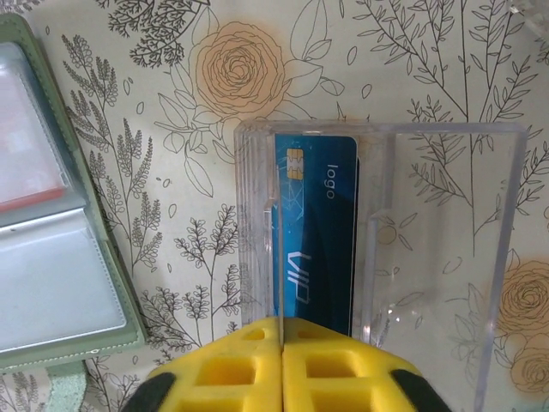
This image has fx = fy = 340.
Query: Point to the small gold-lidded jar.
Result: I can't see the small gold-lidded jar here.
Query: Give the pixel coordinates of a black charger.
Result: I can't spot any black charger.
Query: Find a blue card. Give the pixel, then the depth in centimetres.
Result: (317, 240), 11 centimetres
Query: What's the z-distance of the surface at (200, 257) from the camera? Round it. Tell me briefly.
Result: It's about 16 centimetres away.
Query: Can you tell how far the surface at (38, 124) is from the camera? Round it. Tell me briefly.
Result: It's 14 centimetres away.
